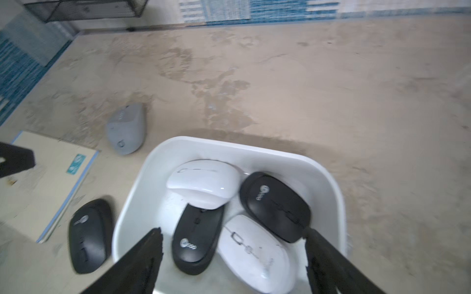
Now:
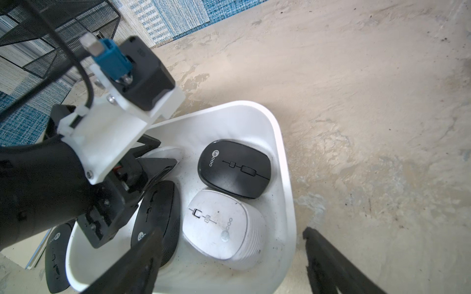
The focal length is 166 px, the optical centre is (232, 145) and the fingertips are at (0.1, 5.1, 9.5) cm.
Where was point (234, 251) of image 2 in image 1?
[272, 289]
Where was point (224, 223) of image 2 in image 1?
[265, 261]
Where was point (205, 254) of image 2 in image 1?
[240, 279]
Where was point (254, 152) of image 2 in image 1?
[299, 201]
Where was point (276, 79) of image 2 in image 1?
[319, 114]
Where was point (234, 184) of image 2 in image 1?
[276, 225]
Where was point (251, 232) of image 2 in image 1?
[288, 277]
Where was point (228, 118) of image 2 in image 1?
[283, 163]
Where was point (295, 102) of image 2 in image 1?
[336, 143]
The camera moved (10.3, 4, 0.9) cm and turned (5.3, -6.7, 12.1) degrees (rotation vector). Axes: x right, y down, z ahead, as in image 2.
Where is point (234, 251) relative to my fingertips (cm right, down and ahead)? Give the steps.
Match in image 1: (272, 289)
Lens distortion: small
With the camera's turn undone = (272, 289) rotated by (-5.3, 6.7, -12.1) degrees = (334, 311)
Disparity in x = 334 - 234 = 100 px
Pixels from centre = 334 - 232 = 102 px
Depth = (focal length · move right - pixels from centre · move ahead) / disparity = (166 · 10.3 - 102 · 0.9) / 100 = (1709.8 - 91.8) / 100 = 1618 / 100 = 16.2 cm
Right of the camera ≈ 0.2 cm
Down from the camera ≈ 9.7 cm
From the fingertips = (right, down, depth) - fingertips = (0.2, 9.7, 16.2) - (0.1, 5.1, 9.5) = (0.1, 4.6, 6.7) cm
Between the fingers? no
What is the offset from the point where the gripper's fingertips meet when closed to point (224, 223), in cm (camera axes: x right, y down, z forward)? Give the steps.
Match in image 1: (265, 261)
Lens distortion: small
With the camera's turn undone = (265, 261) rotated by (-5.3, 6.7, -12.1) degrees = (317, 278)
Disparity in x = 317 - 224 = 93 px
Pixels from centre = 317 - 232 = 85 px
Depth = (focal length · move right - pixels from centre · move ahead) / disparity = (166 · 10.3 - 85 · 0.9) / 93 = (1709.8 - 76.5) / 93 = 1633.3 / 93 = 17.6 cm
Right of the camera ≈ -0.9 cm
Down from the camera ≈ 7.7 cm
From the fingertips = (right, down, depth) - fingertips = (-0.9, 7.7, 17.6) - (0.1, 5.1, 9.5) = (-1.0, 2.6, 8.1) cm
Between the fingers? no
